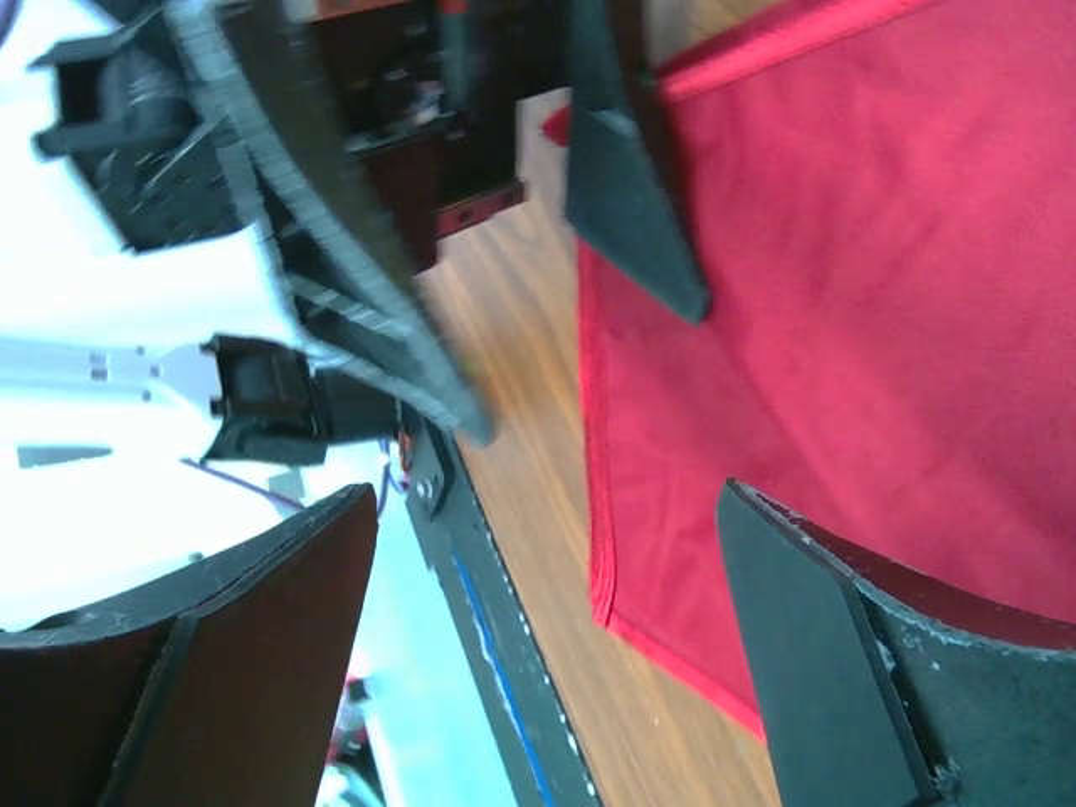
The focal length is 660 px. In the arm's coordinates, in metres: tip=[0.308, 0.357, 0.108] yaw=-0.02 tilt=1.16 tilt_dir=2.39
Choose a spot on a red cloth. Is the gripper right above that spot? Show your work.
Red cloth: pixel (876, 374)
Going straight down, the gripper lands at: (823, 439)
Error right in the picture ≈ 0.016 m
Error up in the picture ≈ 0.022 m
Picture right, in the arm's axes = (cos(yaw), sin(yaw)) = (cos(-0.02), sin(-0.02)) = (1.000, -0.020)
Picture up, in the arm's axes = (-sin(yaw), cos(yaw)) = (0.020, 1.000)
Move = error right * picture right + error up * picture up = 0.016 * (1.000, -0.020) + 0.022 * (0.020, 1.000) = (0.016, 0.022) m
Target = tip + move = (0.308, 0.357) + (0.016, 0.022) = (0.324, 0.379) m
Length of the move = sqrt(0.016^2 + 0.022^2) = 0.027 m
Lined up (within 0.02 m)? 0.027 >= 0.02, so no
